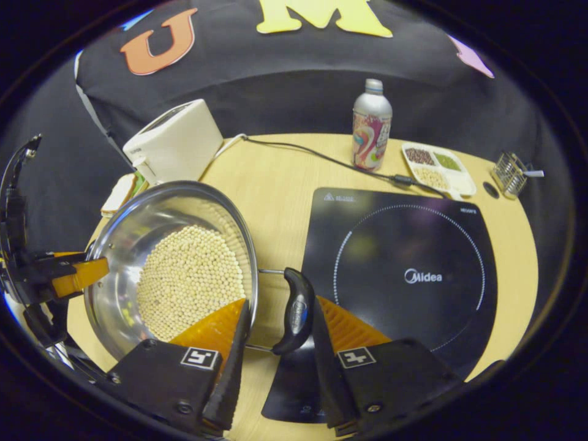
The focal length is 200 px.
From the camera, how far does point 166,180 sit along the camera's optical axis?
33.8 cm

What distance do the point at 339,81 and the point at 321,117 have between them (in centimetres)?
14.5

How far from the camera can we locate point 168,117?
0.328 metres

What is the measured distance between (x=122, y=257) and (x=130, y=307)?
0.086 metres

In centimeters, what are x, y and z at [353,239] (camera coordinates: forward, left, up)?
(22.6, -7.0, -2.5)

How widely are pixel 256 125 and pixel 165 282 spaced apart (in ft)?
1.757

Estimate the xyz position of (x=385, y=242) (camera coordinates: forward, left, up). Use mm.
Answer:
(216, -109, -29)

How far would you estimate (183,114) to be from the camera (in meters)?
0.300

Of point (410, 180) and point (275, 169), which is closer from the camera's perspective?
point (410, 180)

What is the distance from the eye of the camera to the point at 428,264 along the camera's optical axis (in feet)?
0.606

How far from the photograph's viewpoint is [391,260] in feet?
0.659

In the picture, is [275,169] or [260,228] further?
[275,169]

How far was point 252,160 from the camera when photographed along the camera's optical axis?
0.425 metres

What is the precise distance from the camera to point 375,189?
33.4 cm

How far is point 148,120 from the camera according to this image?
47.2cm

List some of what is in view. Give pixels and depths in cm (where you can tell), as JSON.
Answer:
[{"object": "small wire basket", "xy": [511, 173]}, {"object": "black cable", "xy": [313, 152]}, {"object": "divided snack tray", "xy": [437, 166], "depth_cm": 33.3}, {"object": "steel pot", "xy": [158, 214], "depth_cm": 22.5}, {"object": "black induction cooktop", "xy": [410, 257], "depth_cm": 19.7}, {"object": "patterned bottle", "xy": [371, 125], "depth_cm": 27.8}]

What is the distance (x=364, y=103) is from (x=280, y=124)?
0.334 metres

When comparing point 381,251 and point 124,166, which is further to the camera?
point 124,166
